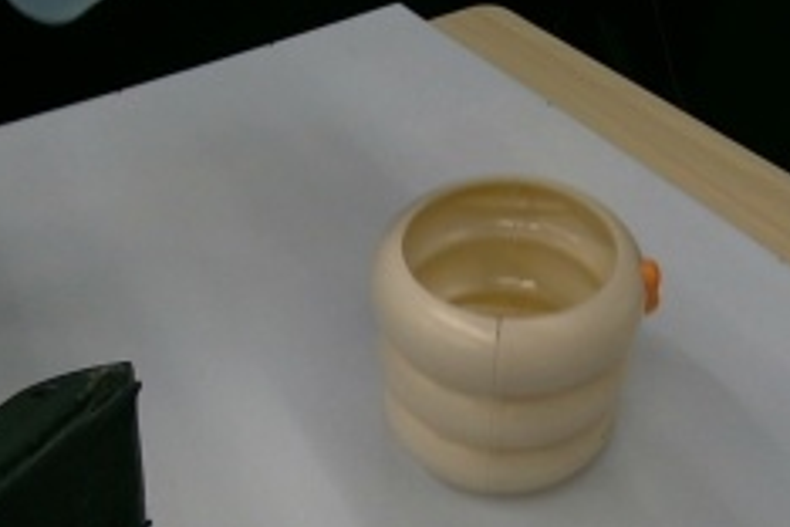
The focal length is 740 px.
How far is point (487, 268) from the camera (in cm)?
31.6
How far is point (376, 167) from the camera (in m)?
0.472
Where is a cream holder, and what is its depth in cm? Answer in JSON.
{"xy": [518, 285], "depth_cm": 32.2}
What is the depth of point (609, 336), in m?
0.249
